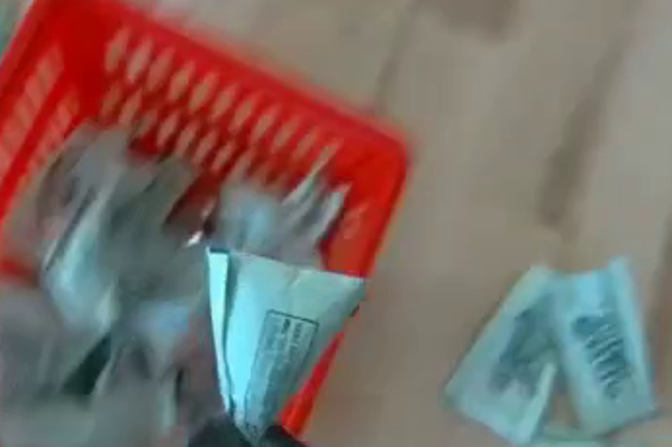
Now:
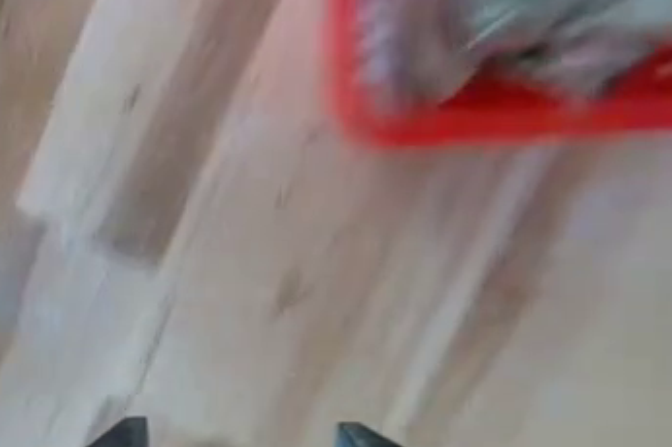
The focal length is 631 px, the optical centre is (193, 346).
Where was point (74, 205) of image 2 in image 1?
out of view
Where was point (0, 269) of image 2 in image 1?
out of view
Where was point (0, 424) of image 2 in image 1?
out of view
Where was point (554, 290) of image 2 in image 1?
out of view
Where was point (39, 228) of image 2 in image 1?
out of view
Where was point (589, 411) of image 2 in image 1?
out of view
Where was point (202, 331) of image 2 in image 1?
out of view
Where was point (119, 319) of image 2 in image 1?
out of view
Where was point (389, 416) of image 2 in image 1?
out of view
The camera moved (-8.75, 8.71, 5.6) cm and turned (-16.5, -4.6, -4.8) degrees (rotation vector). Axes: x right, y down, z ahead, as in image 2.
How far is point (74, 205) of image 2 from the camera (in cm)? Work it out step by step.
In image 1: out of view, so can't triangulate
Depth by eye ≈ 17.7 cm
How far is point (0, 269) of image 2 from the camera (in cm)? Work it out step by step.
In image 1: out of view, so can't triangulate
Depth by eye ≈ 18.0 cm
